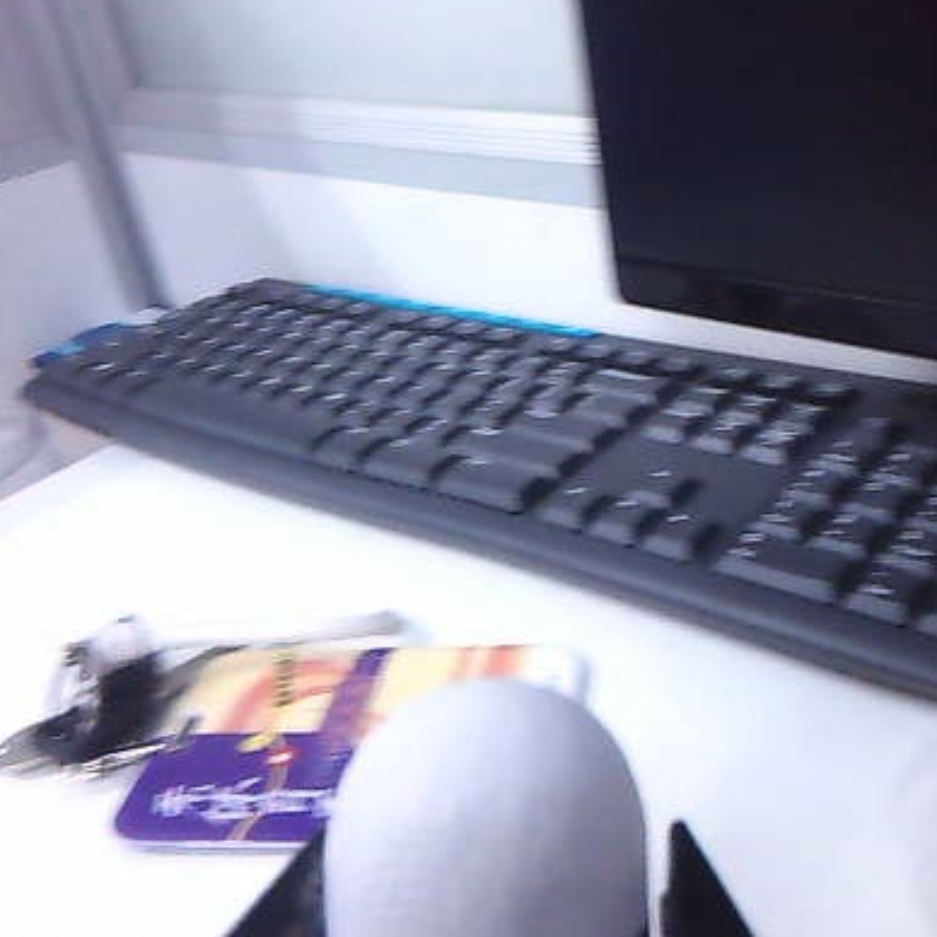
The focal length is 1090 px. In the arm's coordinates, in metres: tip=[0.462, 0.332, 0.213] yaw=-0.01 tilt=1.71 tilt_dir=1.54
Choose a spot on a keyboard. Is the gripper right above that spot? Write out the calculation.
Keyboard: at (877, 530)
Going straight down, the gripper lands at: (512, 839)
Offset right in the image ≈ 0.072 m
Offset up in the image ≈ 0.205 m
Image right, in the arm's axes = (cos(yaw), sin(yaw)) = (cos(-0.01), sin(-0.01)) = (1.000, -0.010)
Image up, in the arm's axes = (-sin(yaw), cos(yaw)) = (0.010, 1.000)
Move = offset right * image right + offset up * image up = 0.072 * (1.000, -0.010) + 0.205 * (0.010, 1.000) = (0.074, 0.204) m
New position = tip + move = (0.462, 0.332) + (0.074, 0.204) = (0.536, 0.536) m
Distance to move = sqrt(0.074^2 + 0.204^2) = 0.217 m
Lined up (within 0.02 m)? 0.217 >= 0.02, so no
